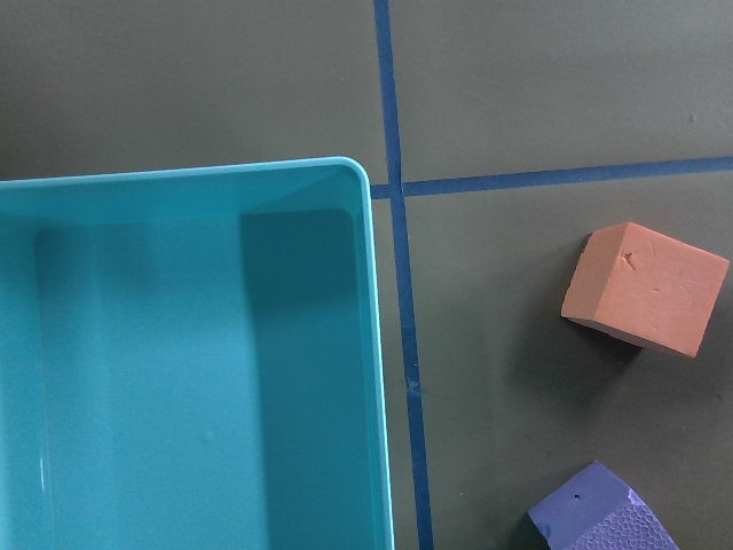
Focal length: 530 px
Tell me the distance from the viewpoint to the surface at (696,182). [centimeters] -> I'd estimate 36.7 centimeters.
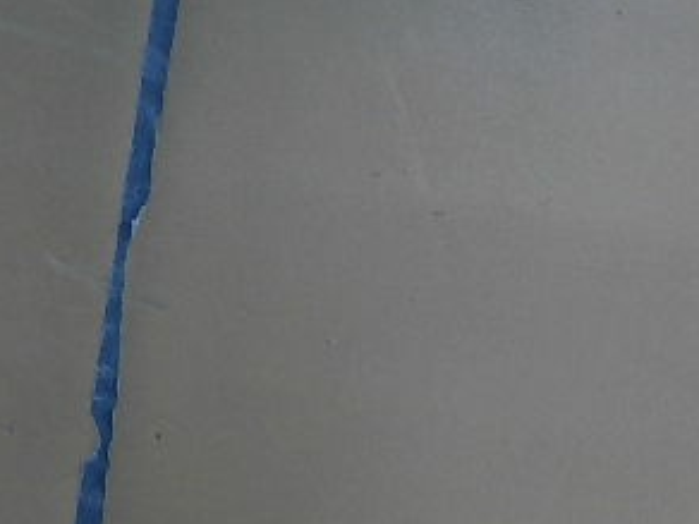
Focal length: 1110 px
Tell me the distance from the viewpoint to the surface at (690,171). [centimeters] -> I'd estimate 42.6 centimeters.
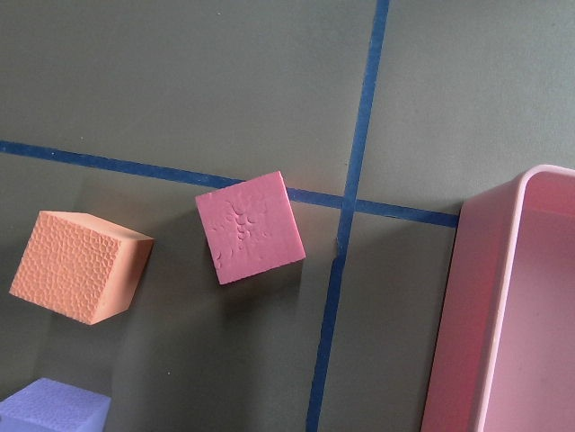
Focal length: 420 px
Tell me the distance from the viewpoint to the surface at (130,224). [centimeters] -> I'd estimate 33.7 centimeters.
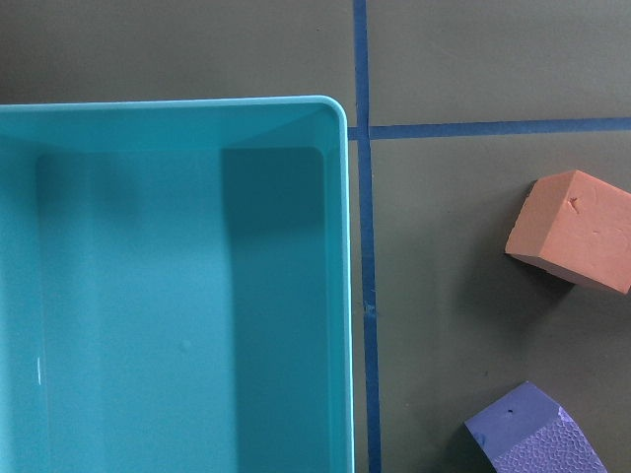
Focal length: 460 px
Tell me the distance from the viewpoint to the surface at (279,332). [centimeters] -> I'd estimate 35.5 centimeters.
